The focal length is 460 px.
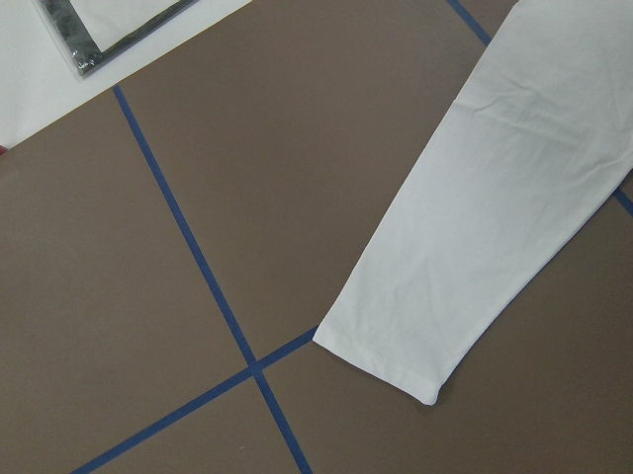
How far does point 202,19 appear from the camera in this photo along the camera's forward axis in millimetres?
720

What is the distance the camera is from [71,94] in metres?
0.72

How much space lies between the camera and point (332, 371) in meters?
0.45

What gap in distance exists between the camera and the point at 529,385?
423 millimetres

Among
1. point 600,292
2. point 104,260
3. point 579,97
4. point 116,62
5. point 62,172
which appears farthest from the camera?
point 116,62

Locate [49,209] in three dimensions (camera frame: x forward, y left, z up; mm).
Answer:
(553, 322, 36)

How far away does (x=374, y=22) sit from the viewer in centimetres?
54.6

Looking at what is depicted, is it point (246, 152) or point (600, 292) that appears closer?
point (600, 292)

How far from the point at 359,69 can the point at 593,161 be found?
268 mm

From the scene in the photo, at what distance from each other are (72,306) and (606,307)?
0.55 meters

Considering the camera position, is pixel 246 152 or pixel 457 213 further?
pixel 246 152

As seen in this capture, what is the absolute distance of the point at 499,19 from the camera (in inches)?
20.50

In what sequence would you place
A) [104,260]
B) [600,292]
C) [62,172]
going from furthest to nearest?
[62,172] > [104,260] > [600,292]

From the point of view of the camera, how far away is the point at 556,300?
0.44 m

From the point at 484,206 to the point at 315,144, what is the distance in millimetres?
194

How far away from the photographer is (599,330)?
425 millimetres

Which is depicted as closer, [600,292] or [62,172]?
[600,292]

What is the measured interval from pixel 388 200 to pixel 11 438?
1.564 ft

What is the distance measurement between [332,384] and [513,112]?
342mm

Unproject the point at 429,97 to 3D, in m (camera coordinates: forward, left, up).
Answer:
(0.510, -0.125, 0.158)

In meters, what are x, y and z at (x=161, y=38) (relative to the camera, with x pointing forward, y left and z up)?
(0.723, 0.244, 0.318)

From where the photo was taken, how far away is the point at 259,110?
0.54 meters

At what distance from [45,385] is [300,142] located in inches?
15.17
